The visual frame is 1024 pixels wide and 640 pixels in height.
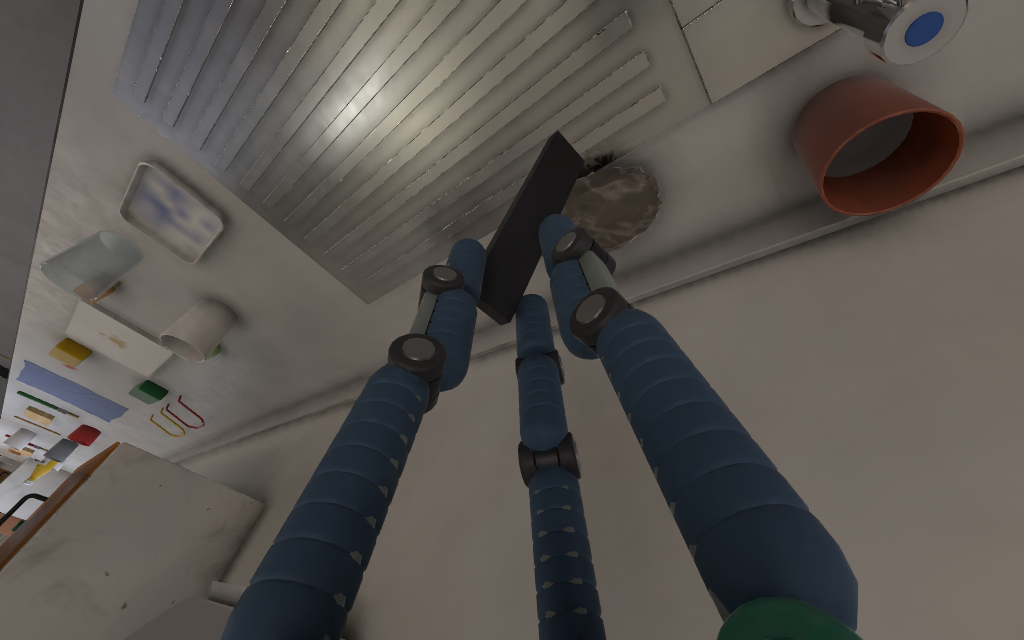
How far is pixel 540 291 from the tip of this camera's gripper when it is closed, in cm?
40.3

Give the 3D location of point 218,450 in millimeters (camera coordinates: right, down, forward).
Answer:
(-985, 438, 1301)

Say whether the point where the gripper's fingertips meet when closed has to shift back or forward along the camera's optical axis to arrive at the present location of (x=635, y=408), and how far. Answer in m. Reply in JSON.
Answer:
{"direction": "back", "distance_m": 0.098}

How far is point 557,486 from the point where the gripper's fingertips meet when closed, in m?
0.09

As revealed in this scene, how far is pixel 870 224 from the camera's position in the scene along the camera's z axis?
1.156 ft

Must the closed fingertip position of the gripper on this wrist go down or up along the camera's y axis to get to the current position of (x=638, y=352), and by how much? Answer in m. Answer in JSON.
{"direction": "down", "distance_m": 0.024}

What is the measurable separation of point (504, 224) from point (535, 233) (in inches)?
0.73

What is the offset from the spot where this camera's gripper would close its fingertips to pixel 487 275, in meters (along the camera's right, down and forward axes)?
(-0.014, -0.002, 0.008)

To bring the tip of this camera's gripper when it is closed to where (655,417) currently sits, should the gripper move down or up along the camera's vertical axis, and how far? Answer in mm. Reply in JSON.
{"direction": "down", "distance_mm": 34}

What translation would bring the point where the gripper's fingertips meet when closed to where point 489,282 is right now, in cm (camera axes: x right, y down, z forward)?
(-1.3, 0.1, 0.8)

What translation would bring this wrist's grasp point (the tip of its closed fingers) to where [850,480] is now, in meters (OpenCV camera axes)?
(0.212, 0.120, 0.080)

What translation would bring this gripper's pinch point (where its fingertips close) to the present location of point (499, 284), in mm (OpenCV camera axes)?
(-9, 1, 11)

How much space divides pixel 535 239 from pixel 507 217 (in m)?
0.02

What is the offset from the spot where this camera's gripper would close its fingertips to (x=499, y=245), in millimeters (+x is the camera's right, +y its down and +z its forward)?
(-9, -17, 16)

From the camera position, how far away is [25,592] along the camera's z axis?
1.738 feet

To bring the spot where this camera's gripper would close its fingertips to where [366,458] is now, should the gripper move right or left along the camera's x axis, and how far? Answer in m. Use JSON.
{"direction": "left", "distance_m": 0.031}

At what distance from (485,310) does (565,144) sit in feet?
0.39

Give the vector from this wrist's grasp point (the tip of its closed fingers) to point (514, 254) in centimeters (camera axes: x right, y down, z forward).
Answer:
(-0.2, -1.4, 2.1)

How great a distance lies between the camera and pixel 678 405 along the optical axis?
0.06 metres

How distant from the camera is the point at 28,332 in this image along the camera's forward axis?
3.474 ft
